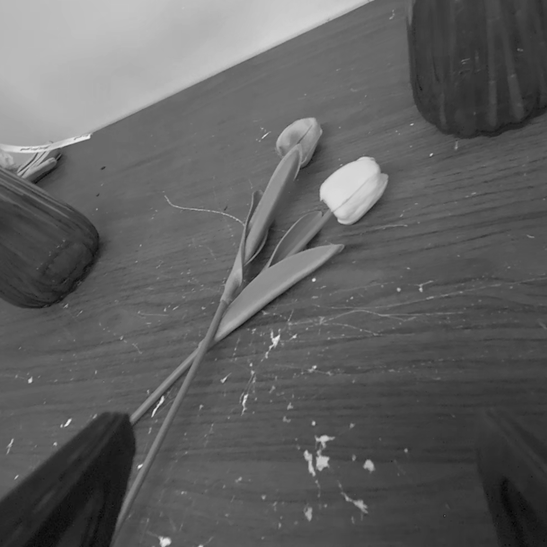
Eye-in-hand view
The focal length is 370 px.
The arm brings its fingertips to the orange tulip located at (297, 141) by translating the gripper 1 centimeter to the right, 0 centimeters up and 26 centimeters forward.
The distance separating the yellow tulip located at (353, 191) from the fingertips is 17 centimeters.
